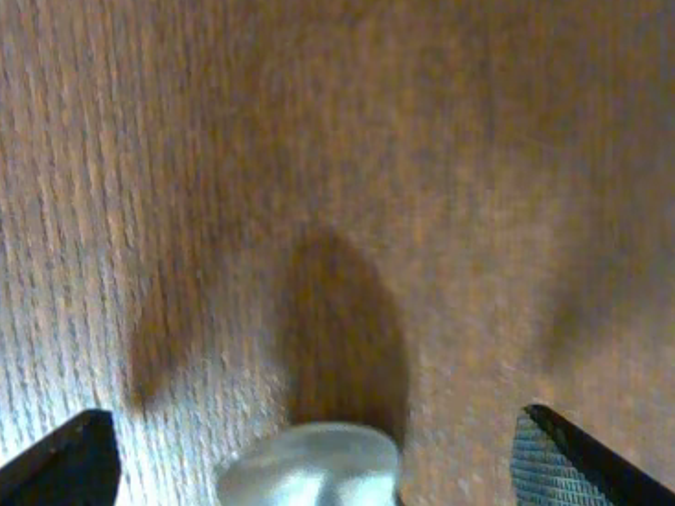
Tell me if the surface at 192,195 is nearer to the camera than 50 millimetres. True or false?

False.

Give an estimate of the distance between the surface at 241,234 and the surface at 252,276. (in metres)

Around 0.007 metres.

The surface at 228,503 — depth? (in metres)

Around 0.112 metres.

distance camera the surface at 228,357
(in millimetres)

Around 103 millimetres.

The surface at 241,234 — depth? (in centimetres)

Around 9.7 centimetres.

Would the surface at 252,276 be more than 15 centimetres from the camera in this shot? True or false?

False.

